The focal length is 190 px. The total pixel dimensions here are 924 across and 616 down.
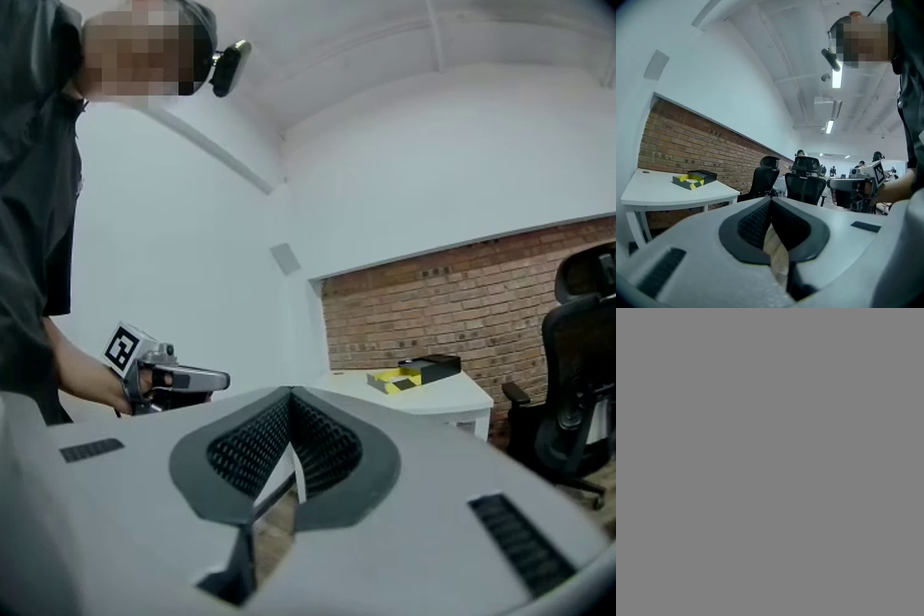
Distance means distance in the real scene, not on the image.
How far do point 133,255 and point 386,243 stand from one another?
4.236ft

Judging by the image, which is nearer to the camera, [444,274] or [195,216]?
[195,216]

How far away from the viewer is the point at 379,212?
1.115 m

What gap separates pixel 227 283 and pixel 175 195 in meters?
0.521

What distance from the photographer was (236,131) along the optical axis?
102.6 cm

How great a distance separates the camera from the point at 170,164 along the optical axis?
678mm

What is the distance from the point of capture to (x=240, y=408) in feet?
0.270

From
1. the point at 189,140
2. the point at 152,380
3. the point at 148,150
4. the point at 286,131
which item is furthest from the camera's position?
the point at 286,131

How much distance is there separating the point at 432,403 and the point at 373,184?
4.287 feet

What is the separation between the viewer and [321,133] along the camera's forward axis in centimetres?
136.1

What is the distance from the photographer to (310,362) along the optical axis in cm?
121.5

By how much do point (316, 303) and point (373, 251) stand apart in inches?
21.32

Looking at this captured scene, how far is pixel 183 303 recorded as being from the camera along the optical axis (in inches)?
28.38

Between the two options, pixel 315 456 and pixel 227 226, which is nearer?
pixel 315 456

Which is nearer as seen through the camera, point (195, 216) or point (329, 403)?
point (329, 403)

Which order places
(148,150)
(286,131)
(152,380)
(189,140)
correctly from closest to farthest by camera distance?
(152,380), (148,150), (189,140), (286,131)

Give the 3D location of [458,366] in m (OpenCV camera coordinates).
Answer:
(0.743, 0.295, 0.792)

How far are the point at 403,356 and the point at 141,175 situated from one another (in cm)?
173.2

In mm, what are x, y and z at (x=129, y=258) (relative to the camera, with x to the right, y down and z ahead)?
(-674, -182, 538)

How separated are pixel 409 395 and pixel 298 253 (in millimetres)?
1070

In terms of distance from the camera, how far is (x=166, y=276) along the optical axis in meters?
0.665

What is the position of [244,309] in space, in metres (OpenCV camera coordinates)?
(-0.349, 0.012, 1.009)

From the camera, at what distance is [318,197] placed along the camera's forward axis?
1.328m
